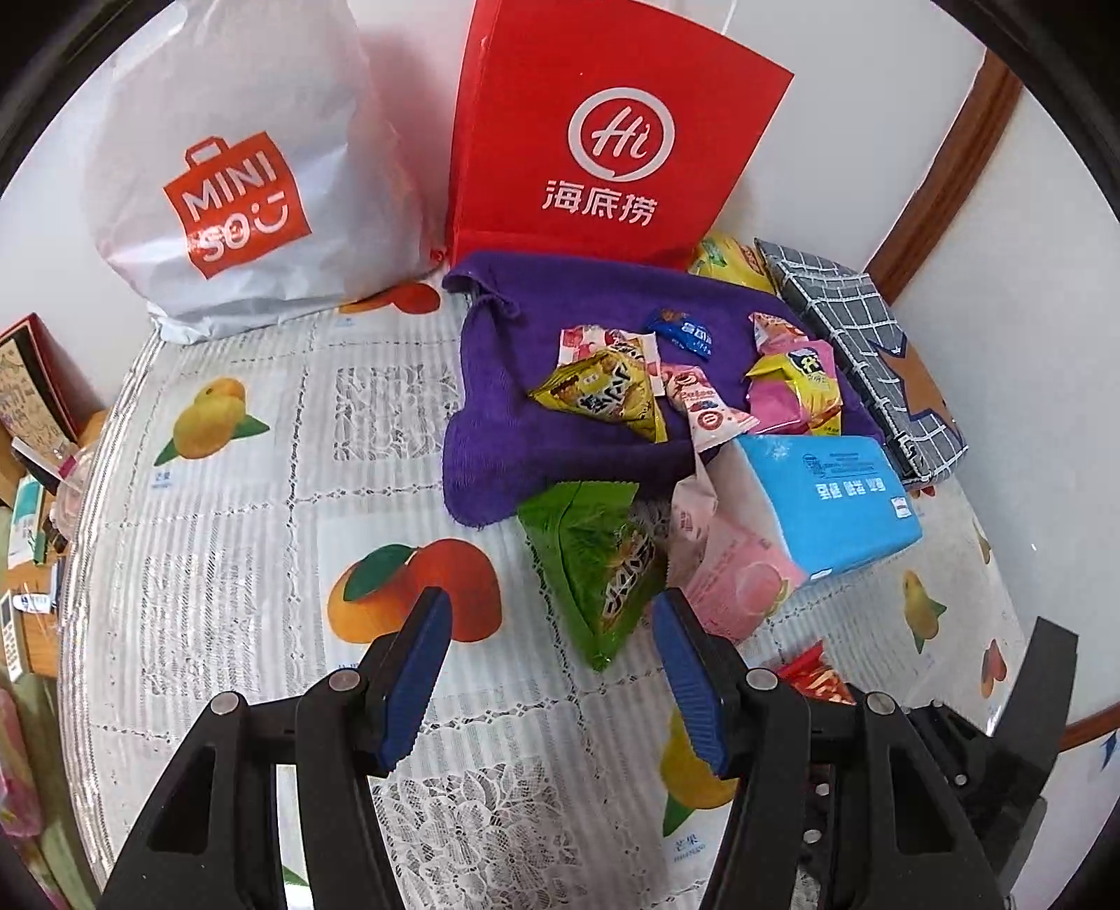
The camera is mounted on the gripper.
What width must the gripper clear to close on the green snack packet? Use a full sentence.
Side to side, the width of the green snack packet is about 5.9 cm.
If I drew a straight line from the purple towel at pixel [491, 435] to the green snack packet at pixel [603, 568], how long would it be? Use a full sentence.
The vector from the purple towel to the green snack packet has a length of 8.0 cm.
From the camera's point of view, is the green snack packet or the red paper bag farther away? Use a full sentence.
As for the red paper bag and the green snack packet, the farther away is the red paper bag.
